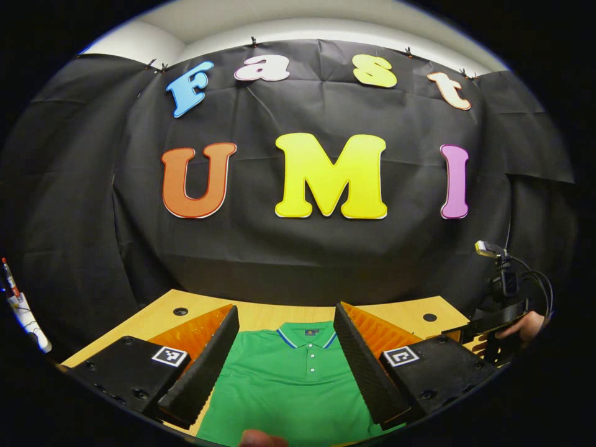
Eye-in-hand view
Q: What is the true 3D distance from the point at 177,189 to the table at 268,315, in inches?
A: Close to 23.9 inches.
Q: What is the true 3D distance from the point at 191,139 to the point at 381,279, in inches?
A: Close to 36.2 inches.
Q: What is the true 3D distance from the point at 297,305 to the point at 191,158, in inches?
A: Close to 28.9 inches.
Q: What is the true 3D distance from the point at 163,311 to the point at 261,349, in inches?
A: Close to 15.3 inches.
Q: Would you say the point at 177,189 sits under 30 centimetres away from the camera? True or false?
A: False
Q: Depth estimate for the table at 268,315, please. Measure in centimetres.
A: It's about 58.6 centimetres away.
